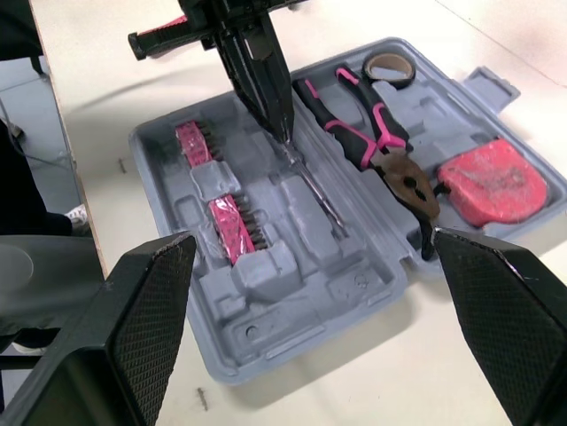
Input: Reading across the image the way English is read, which one comes later, the pink tape measure or the tape roll?
Options: the tape roll | the pink tape measure
Output: the pink tape measure
Input: Which side edge of the image does the tape roll fail to be nearer to than the pink tape measure, left or right?
Options: right | left
Output: right
